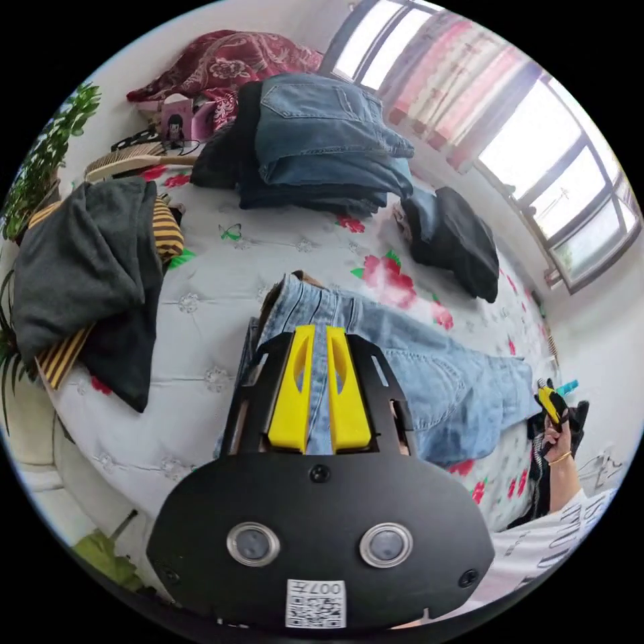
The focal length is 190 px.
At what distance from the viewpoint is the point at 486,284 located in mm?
465

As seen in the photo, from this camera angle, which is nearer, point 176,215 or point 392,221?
point 176,215

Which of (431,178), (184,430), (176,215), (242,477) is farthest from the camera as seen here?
(431,178)

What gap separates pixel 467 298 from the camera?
0.534 metres

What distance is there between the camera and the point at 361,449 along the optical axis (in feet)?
0.200

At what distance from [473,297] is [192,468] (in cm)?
86.8

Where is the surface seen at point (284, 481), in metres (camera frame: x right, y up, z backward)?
(-0.012, -0.045, -0.043)

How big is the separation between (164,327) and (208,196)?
349mm

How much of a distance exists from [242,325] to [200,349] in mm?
73

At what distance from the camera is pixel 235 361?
0.813 feet

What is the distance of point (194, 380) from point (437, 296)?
570mm

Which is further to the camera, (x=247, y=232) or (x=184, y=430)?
(x=247, y=232)

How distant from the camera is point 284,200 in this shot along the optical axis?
0.362m

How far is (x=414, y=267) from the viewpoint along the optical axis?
0.481 m

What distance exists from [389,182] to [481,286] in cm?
43.3

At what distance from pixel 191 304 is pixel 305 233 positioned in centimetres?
27.8

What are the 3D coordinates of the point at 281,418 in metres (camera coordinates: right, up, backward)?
(-0.017, -0.036, -0.067)

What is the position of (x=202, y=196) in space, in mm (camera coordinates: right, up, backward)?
(-305, 323, -344)

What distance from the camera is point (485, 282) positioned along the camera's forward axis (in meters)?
0.462

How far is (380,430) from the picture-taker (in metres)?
0.063

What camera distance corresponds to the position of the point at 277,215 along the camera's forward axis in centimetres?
38.7

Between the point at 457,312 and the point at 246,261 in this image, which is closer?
the point at 246,261

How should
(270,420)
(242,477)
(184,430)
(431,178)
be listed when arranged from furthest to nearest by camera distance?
(431,178) → (184,430) → (270,420) → (242,477)
